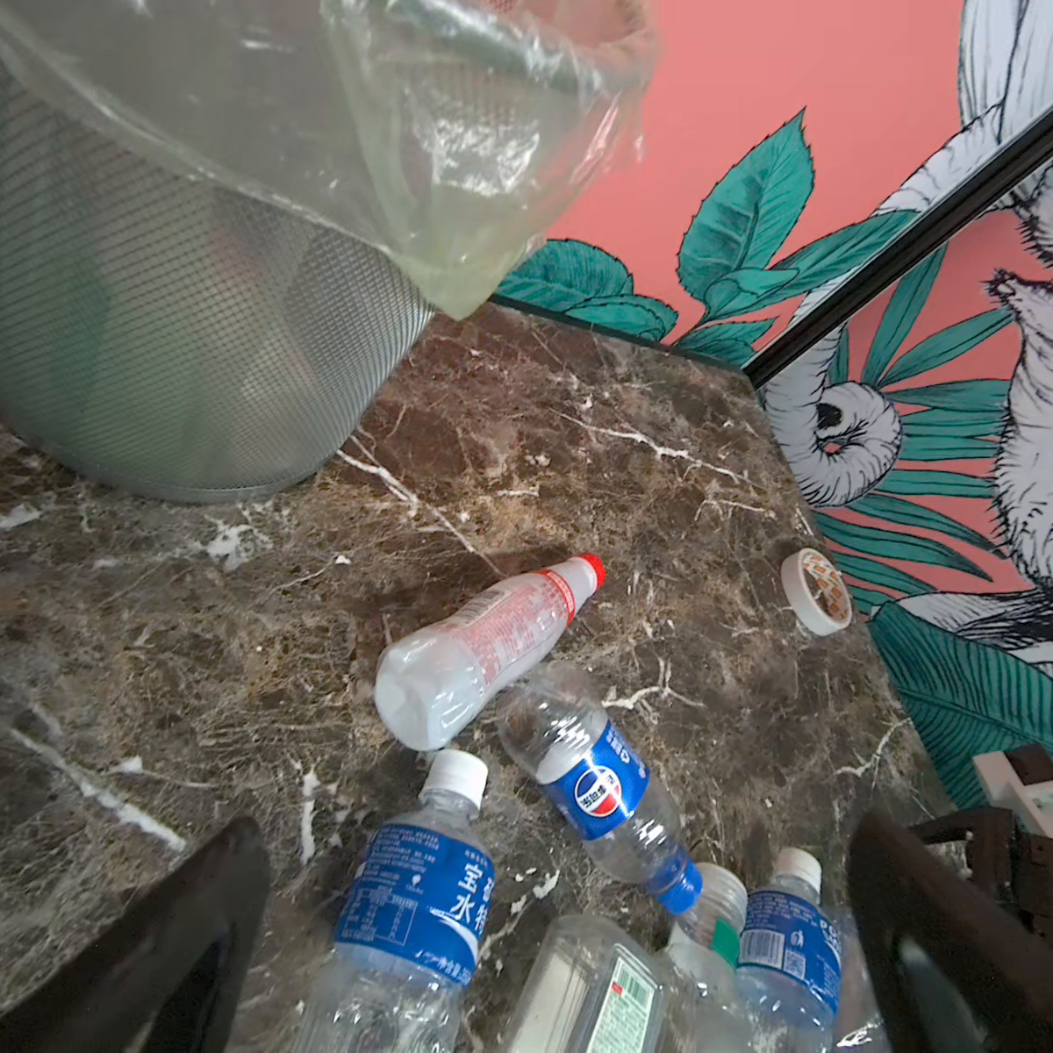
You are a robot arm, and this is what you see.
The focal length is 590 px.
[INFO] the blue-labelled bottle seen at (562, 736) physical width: 6 centimeters.
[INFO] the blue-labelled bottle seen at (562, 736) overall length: 16 centimeters.
